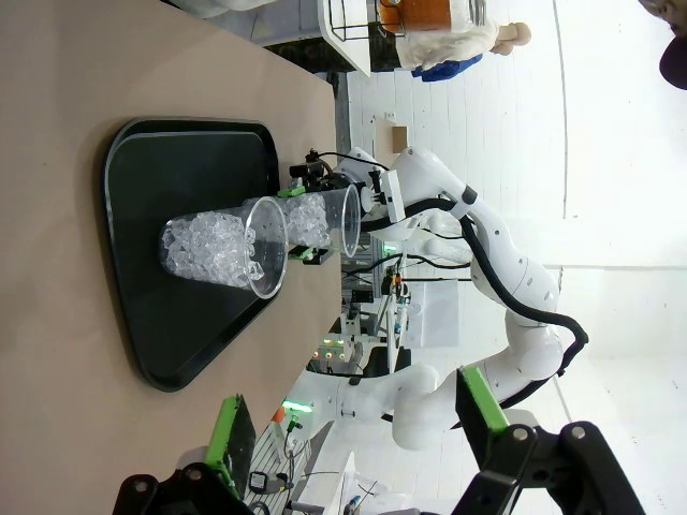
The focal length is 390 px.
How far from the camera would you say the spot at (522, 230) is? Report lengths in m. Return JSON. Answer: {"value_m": 3.49}
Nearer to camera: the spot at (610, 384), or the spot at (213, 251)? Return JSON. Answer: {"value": "spot at (213, 251)"}
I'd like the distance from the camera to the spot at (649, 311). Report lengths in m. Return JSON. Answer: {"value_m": 3.26}
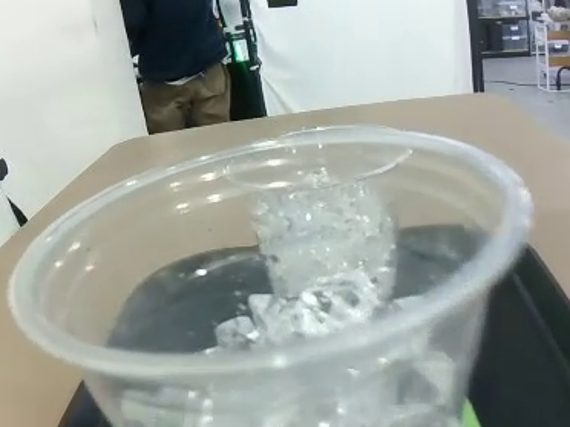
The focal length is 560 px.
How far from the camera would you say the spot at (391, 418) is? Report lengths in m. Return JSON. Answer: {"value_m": 0.09}
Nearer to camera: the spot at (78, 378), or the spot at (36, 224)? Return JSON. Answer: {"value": "spot at (78, 378)"}
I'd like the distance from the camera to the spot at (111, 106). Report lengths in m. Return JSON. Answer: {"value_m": 1.76}
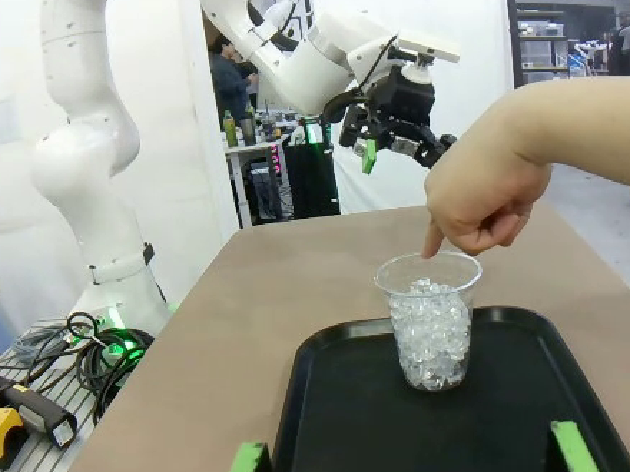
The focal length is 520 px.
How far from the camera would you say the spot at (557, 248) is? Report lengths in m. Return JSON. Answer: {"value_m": 0.66}
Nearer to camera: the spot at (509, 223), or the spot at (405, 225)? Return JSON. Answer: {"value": "spot at (509, 223)"}
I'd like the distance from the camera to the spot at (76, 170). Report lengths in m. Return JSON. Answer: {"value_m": 0.71}
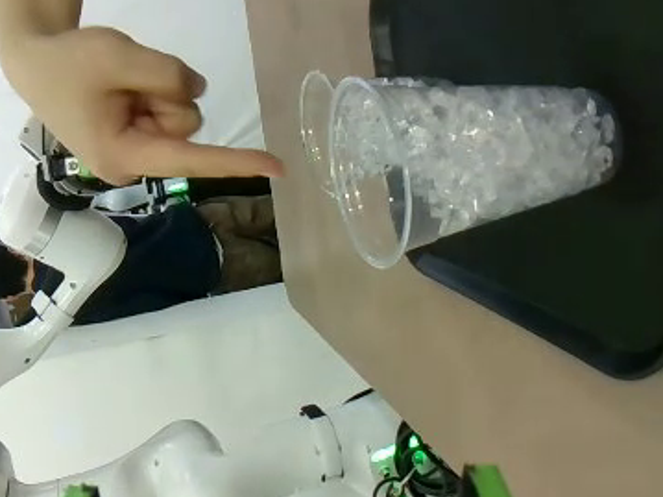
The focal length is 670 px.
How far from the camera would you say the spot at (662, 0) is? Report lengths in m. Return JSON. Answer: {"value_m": 0.31}
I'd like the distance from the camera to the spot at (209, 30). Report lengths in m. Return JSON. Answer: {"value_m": 2.15}
